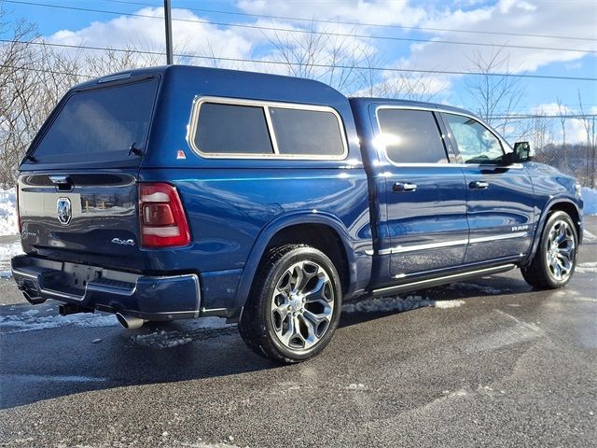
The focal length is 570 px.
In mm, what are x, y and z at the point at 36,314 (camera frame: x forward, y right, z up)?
(5344, -2450, -843)

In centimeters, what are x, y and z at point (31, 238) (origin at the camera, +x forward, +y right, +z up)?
(414, -194, -10)

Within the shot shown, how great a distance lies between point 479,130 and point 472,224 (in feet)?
3.53

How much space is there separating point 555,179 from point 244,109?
391cm

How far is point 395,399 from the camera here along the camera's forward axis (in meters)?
3.35

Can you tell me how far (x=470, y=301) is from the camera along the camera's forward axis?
18.9 ft

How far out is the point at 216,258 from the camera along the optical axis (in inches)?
136

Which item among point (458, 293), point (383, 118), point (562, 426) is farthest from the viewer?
point (458, 293)

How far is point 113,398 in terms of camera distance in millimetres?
3391

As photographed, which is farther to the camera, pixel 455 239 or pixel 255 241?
pixel 455 239

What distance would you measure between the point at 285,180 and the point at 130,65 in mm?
17118

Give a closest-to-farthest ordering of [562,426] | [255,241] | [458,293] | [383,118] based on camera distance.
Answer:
[562,426], [255,241], [383,118], [458,293]

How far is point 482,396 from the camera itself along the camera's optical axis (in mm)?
3381

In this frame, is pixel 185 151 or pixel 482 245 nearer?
pixel 185 151

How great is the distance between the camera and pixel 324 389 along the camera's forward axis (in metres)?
3.50

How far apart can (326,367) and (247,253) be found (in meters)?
1.00

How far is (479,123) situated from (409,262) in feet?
6.06

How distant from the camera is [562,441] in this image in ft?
9.36

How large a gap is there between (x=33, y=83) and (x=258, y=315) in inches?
731

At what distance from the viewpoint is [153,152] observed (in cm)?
330

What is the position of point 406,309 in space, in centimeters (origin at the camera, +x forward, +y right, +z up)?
(542, 102, -81)

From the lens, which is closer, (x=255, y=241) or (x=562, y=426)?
(x=562, y=426)

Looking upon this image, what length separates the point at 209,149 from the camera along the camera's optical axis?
11.6 feet
